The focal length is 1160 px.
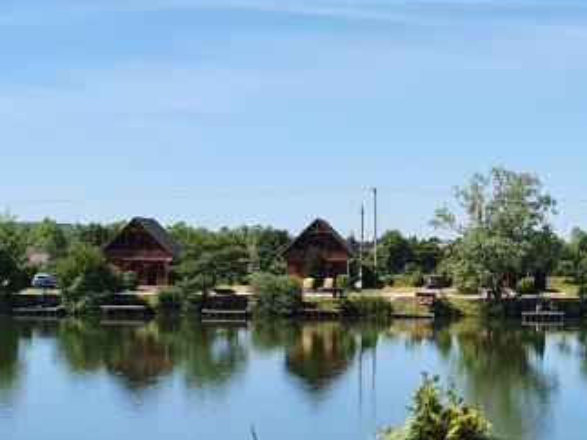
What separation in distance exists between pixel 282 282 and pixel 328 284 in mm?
12162

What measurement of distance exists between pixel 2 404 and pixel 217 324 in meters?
32.2

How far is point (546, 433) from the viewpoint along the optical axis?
28.4 m

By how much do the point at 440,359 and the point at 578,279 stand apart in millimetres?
21404

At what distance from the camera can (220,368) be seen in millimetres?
44759

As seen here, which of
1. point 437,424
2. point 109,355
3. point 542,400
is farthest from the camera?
point 109,355

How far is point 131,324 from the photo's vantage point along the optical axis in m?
67.4

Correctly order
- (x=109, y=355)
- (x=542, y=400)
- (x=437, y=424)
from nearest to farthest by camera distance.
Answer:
(x=437, y=424)
(x=542, y=400)
(x=109, y=355)

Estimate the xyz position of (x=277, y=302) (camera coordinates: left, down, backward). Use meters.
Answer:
(0.86, 4.85, -68.74)

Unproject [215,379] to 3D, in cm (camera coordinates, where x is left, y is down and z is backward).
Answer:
(264, 555, -4120)

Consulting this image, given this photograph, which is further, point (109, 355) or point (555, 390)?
point (109, 355)

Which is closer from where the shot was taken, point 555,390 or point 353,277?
point 555,390

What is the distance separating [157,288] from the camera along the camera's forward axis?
76.1m

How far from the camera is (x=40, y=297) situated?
73.7 meters

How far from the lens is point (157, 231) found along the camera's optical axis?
8243cm

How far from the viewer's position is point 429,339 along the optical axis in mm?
58055

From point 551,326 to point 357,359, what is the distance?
19702mm

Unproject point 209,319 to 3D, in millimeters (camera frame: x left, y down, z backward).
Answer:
(4720, 5810, -69299)

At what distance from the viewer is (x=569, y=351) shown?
167 ft

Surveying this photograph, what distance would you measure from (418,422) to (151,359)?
3854cm

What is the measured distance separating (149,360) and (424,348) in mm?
13073

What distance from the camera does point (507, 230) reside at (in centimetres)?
6832

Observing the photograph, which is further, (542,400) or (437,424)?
(542,400)
